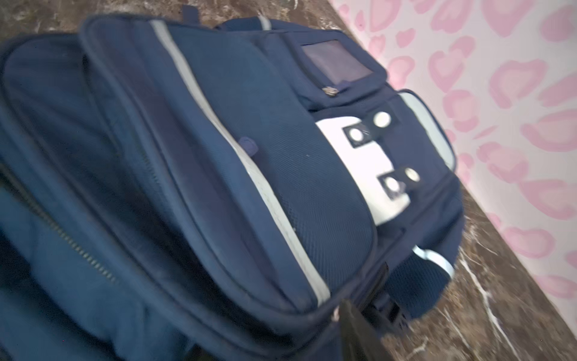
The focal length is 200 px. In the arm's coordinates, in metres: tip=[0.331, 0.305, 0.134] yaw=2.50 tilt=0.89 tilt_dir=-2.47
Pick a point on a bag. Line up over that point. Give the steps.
Bag: at (231, 186)
Where the gripper would land: (279, 294)
Gap right in the image: about -0.028 m
Gap up in the image: about 0.054 m
Image right, in the arm's axes = (cos(yaw), sin(yaw)) = (cos(2.50), sin(2.50)) = (-0.801, 0.598)
Image up, in the arm's axes = (-sin(yaw), cos(yaw)) = (-0.598, -0.801)
Move = gap right * image right + gap up * image up = -0.028 * (-0.801, 0.598) + 0.054 * (-0.598, -0.801) = (-0.010, -0.060) m
New position = tip + move = (0.331, 0.305) + (-0.010, -0.060) = (0.321, 0.245) m
Distance to move = sqrt((-0.010)^2 + (-0.060)^2) = 0.061 m
Already lined up (within 0.02 m)? 0.061 >= 0.02, so no
